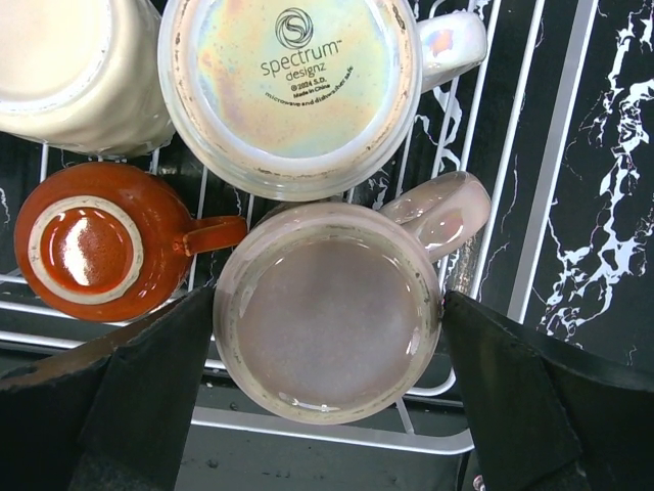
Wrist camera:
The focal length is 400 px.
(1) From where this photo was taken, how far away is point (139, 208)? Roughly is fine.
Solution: 0.19 meters.
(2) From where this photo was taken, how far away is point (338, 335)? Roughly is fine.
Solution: 0.14 meters.
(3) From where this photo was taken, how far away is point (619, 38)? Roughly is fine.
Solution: 0.27 meters.
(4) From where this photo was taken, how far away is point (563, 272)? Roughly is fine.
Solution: 0.29 meters.
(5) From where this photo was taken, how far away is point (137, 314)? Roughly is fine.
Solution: 0.20 meters.
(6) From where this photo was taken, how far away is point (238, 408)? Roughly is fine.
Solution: 0.28 meters.
